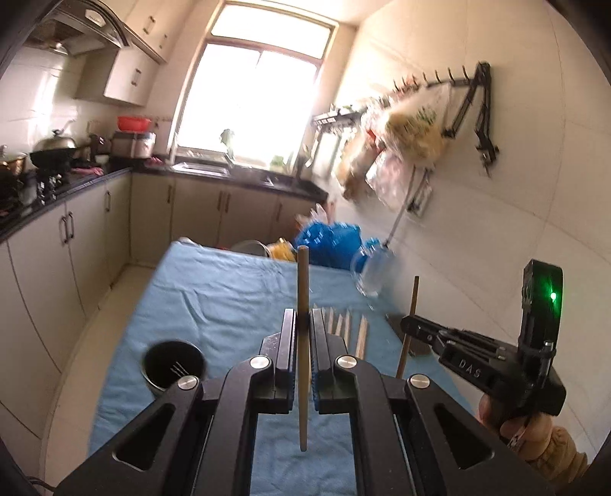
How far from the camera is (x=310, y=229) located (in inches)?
42.94

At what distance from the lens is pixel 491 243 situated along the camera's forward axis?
0.494 meters

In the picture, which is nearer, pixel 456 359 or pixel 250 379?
pixel 250 379

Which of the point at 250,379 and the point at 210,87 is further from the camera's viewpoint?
the point at 210,87

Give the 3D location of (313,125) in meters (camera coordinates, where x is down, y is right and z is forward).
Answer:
(-1.108, 0.084, 1.784)

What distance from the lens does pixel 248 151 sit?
1923 mm

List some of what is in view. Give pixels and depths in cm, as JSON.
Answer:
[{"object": "blue tablecloth", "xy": [214, 294], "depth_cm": 49.9}, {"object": "pale wooden chopstick", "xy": [303, 282], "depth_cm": 13.4}]

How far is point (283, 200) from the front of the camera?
1.582 meters

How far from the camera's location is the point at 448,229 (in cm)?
65.5

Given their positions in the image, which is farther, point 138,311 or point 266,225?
point 266,225

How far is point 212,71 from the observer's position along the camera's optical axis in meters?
1.504

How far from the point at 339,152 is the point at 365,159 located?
514mm

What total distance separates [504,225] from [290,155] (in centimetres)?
189.0

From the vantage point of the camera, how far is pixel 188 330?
1.237ft

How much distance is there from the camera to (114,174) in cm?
96.6

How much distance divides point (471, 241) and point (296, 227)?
3.679 feet

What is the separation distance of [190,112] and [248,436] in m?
2.293

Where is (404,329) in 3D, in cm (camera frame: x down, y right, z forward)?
(7.4, 10.2, 21.3)
